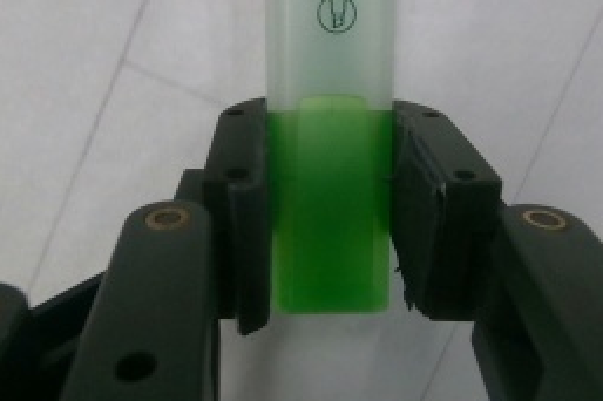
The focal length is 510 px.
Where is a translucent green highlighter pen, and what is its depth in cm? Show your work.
Pixel: (329, 134)
Opposite edges: (268, 112), (390, 112)
Apparent size = 390 - 268 = 122 px
True size ≈ 2.2 cm
Depth = focal length * true size / apparent size = 510 * 2.2 / 122 = 9.2 cm
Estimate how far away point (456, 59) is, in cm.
11.0
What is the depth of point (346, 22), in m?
0.089
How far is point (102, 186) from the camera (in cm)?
11.2
